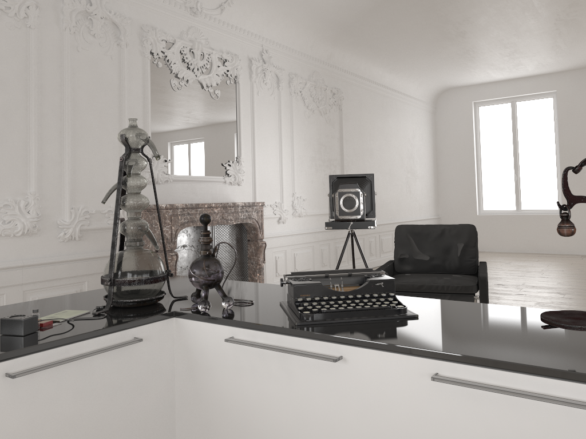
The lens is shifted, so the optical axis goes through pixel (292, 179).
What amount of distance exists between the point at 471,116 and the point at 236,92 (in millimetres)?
7226

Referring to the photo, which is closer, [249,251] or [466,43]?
[249,251]

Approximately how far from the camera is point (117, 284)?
167 centimetres

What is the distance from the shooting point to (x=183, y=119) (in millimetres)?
5626

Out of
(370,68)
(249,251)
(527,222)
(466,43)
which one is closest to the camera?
(249,251)

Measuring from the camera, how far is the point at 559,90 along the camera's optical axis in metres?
10.7

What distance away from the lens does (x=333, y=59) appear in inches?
326

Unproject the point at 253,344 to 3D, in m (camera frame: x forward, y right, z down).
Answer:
(1.39, -0.11, 0.46)

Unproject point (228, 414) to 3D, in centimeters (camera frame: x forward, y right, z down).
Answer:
(149, -19, 69)

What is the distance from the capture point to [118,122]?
16.2ft

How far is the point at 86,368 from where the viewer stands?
1.38 m

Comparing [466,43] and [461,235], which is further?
[466,43]

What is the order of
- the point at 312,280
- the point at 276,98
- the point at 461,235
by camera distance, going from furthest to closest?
the point at 276,98 → the point at 461,235 → the point at 312,280

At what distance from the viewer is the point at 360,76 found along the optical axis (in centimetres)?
907

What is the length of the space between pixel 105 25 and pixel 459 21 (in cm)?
503

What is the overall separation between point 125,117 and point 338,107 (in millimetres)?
4264

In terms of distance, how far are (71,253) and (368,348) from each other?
12.7 ft

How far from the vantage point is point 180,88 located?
5.60 meters

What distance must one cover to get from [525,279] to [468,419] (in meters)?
7.09

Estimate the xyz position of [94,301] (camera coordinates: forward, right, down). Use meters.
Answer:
(1.83, -0.72, 0.44)

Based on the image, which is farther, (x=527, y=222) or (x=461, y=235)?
(x=527, y=222)

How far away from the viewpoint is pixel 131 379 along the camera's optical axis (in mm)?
1490

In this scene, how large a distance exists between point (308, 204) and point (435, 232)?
2732 millimetres
